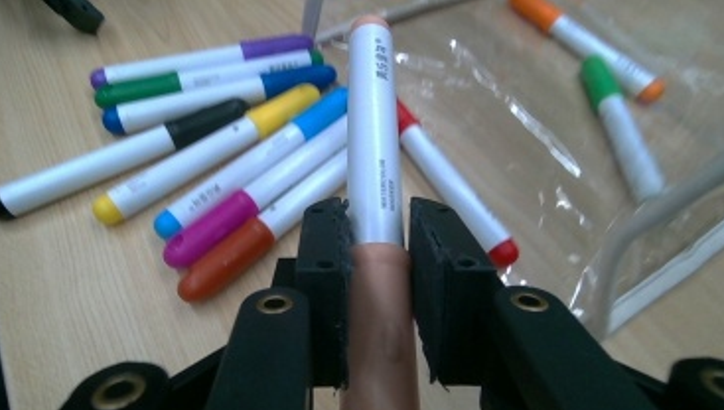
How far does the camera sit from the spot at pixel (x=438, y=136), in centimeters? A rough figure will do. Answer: 26 centimeters
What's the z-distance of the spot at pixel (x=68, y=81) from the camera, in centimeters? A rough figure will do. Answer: 25 centimeters
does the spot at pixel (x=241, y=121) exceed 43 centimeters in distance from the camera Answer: no
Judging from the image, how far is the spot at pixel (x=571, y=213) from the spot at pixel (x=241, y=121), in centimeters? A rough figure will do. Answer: 19 centimeters
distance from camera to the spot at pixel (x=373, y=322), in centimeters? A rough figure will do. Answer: 9 centimeters
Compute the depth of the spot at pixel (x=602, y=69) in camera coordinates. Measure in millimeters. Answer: 292 millimeters
